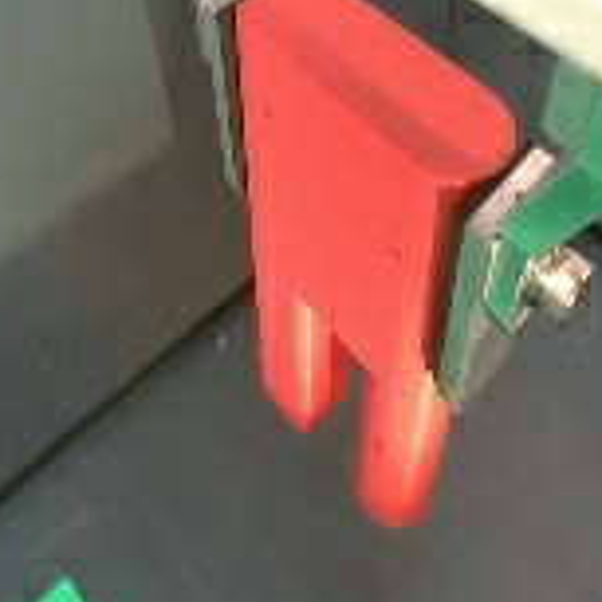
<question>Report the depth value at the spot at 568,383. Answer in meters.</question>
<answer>0.286 m or so.</answer>
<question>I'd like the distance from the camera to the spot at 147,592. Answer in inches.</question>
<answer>About 9.4 in from the camera.</answer>
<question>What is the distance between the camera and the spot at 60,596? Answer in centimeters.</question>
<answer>The depth is 18.9 cm.</answer>
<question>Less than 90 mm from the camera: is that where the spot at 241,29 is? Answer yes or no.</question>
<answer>no</answer>
